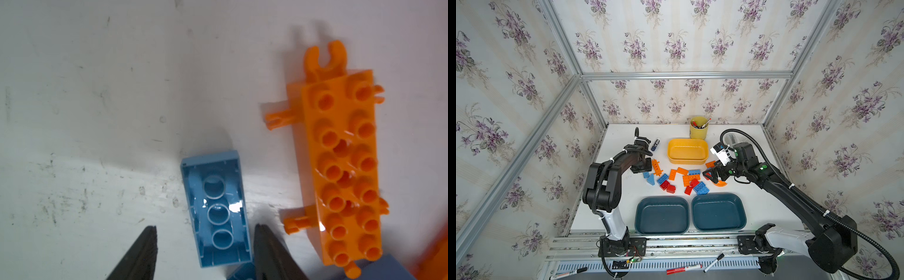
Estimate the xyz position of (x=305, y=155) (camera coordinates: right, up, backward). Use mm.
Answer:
(42, -7, -109)

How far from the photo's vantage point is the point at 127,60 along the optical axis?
99 millimetres

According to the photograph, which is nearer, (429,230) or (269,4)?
(269,4)

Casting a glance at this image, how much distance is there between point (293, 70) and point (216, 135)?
0.174 feet

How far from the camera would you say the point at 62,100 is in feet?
0.336

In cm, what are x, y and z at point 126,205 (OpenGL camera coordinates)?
(-6.3, -3.8, -12.4)

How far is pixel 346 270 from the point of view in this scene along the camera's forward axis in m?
0.127

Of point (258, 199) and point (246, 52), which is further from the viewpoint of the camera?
point (258, 199)

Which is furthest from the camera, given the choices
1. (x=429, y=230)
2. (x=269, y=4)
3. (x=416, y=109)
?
(x=429, y=230)

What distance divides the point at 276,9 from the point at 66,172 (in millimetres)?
147

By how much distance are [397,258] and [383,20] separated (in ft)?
0.465

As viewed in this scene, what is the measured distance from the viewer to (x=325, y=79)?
96 millimetres

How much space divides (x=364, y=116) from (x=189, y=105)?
85 mm

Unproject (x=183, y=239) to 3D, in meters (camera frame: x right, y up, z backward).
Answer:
(-0.028, -0.061, -0.134)

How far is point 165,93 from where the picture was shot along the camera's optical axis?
4.15 inches

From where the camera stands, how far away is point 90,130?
10.9 cm

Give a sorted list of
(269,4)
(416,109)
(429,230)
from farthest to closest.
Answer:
(429,230)
(416,109)
(269,4)

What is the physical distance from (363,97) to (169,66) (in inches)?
3.68

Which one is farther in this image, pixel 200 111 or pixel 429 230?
pixel 429 230

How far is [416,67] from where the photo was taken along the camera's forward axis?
11.0 cm

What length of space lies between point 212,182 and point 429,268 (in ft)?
0.495

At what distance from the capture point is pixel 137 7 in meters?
0.092

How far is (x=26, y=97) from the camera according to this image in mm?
101
